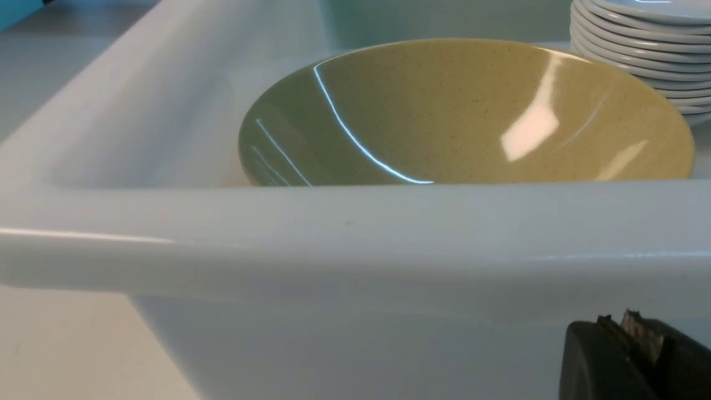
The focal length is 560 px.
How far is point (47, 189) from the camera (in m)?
0.156
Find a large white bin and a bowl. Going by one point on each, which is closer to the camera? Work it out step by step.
Large white bin: at (358, 309), depth ≈ 12.6 cm
Bowl: at (444, 111), depth ≈ 35.7 cm
Comparison: 12.6 < 35.7
Closer: large white bin
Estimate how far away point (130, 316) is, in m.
0.305
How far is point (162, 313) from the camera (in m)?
0.178
